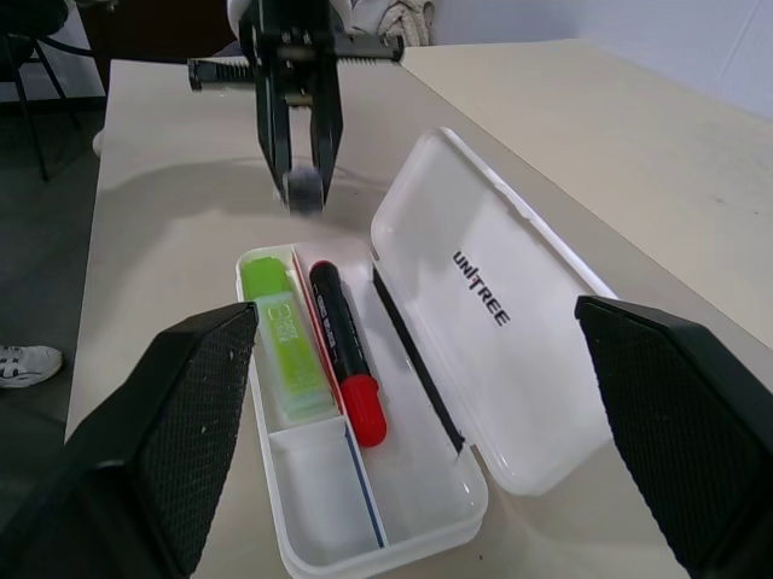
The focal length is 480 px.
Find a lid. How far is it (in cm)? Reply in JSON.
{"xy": [484, 284], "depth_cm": 23.0}
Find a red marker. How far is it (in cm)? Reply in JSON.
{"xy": [358, 386], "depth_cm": 23.4}
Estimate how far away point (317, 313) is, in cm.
28.0
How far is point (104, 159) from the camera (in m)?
0.434
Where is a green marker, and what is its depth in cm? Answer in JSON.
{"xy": [302, 391], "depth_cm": 23.0}
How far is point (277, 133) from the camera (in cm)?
23.7
